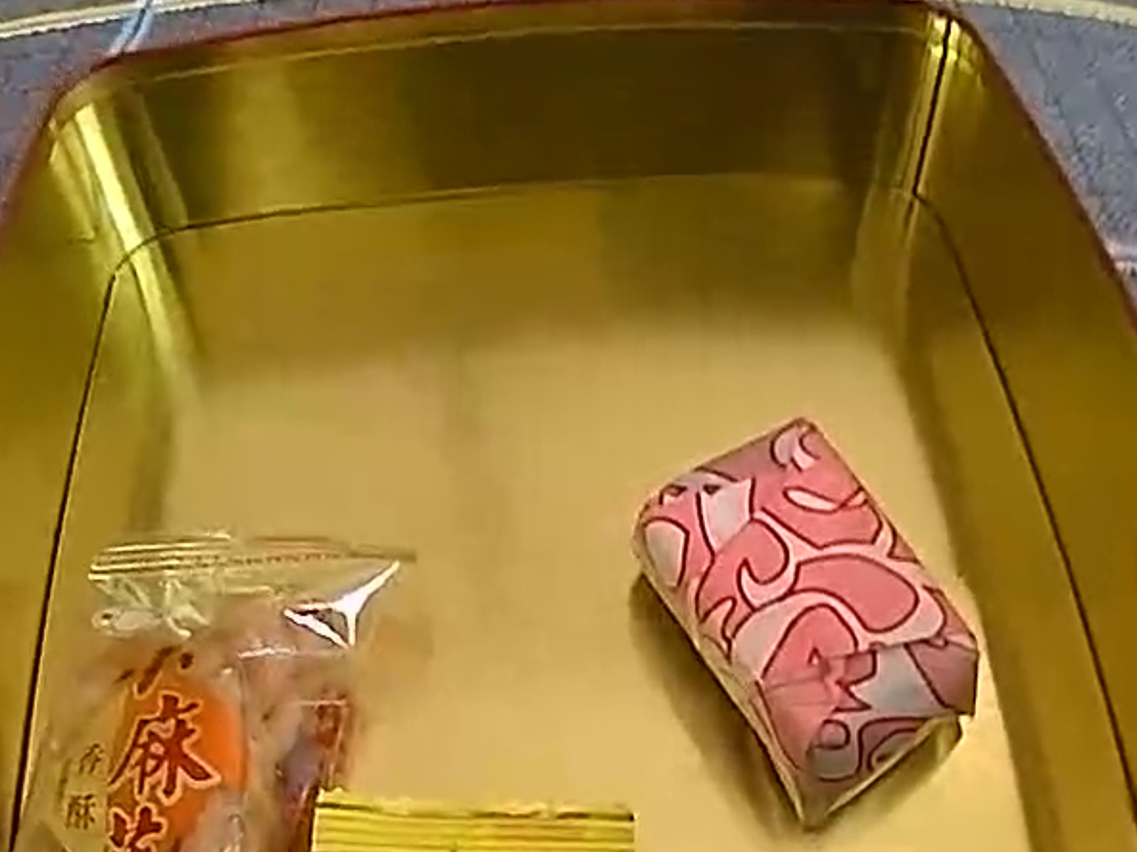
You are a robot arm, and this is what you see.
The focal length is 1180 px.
Which border of the image, left or right, is nearer to the pink sweet? Right
Splitting the image down the middle, would the left piece hold more or less of the pink sweet than the right piece? Less
